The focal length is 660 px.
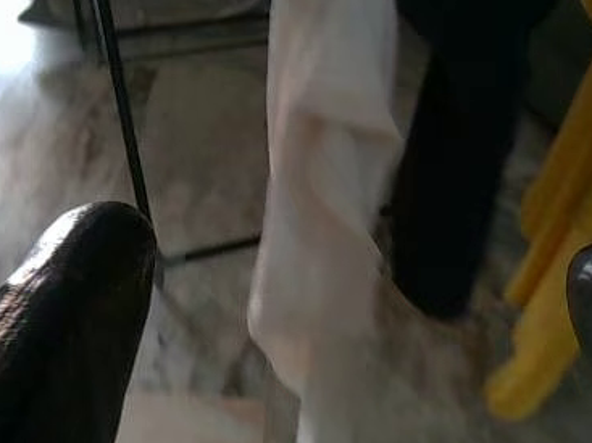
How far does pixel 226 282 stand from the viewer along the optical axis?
1.046 m

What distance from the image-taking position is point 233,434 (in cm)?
86.8

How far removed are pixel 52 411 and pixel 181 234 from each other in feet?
3.472

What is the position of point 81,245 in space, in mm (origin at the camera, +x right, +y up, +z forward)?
(-27, -3, 84)

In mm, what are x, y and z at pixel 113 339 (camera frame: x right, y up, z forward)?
(-23, -15, 85)

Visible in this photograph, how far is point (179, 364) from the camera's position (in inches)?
36.84

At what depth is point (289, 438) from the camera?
2.851 ft

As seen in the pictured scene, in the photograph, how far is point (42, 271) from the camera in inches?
3.03

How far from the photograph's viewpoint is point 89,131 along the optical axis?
130.8 cm

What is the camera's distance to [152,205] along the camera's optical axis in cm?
115.8

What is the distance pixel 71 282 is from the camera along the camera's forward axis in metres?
0.075

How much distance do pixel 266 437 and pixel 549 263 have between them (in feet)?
1.396

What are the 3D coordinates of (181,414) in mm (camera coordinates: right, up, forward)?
(-153, -259, 884)

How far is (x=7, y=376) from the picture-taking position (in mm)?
62

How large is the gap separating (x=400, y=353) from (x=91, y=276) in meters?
0.925

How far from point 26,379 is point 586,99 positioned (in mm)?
732
